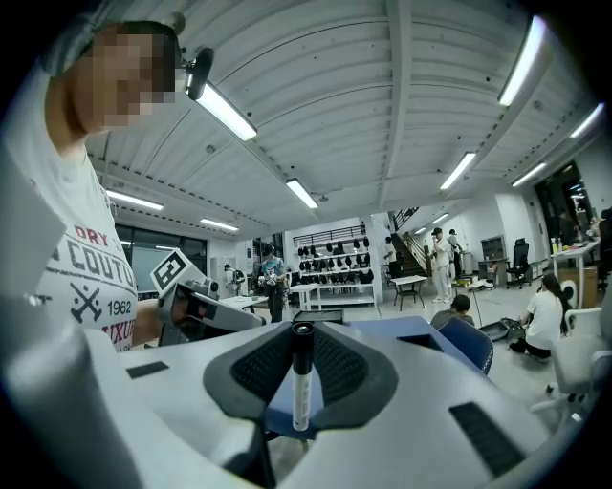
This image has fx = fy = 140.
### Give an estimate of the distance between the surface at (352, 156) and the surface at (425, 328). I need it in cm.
247.0 cm.

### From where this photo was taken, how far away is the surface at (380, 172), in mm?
2505 mm.

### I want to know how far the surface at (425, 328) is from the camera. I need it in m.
0.461 m.

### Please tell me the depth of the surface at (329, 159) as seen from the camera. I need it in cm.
213.4 cm.

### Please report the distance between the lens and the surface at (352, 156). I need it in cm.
207.6 cm.

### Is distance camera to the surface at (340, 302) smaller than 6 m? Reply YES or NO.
YES.

